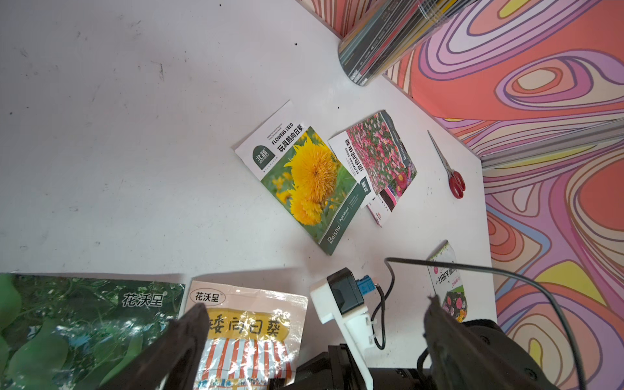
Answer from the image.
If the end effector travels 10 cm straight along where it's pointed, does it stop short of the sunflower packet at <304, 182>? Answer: yes
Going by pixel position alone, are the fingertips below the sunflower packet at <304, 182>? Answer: Yes.
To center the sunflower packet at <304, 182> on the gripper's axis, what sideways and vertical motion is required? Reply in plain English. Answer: It's 1.2 cm left and 3.2 cm down in the gripper's frame.
